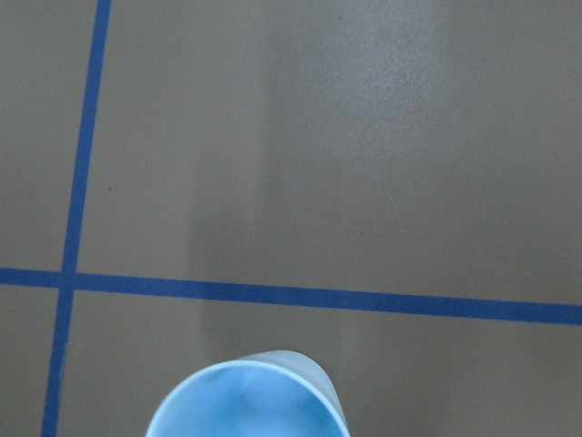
Query: Less than 22 in between the lens and point column 419, row 189?
a) No b) Yes
Result: b) Yes
Query: Need depth of point column 567, row 51 from the camera.
a) 2.6 in b) 8.9 in c) 4.9 in
Result: b) 8.9 in
Query: How far is point column 515, row 223 from me, looking through this camera?
a) 8.7 in b) 15.0 in
Result: a) 8.7 in
Query: Report the point-to-point distance between point column 496, row 212 and point column 419, row 189.
a) 4.3 in b) 2.6 in c) 1.0 in d) 1.6 in
Result: d) 1.6 in
Query: how far between point column 66, row 259 and point column 515, row 223
a) 10.2 in b) 18.0 in
Result: a) 10.2 in
Query: I want to know how far point column 285, row 309 is from point column 567, row 51.
a) 8.2 in b) 4.1 in c) 5.8 in
Result: a) 8.2 in
Query: Under 20 in from the camera, point column 66, row 259?
a) No b) Yes
Result: b) Yes
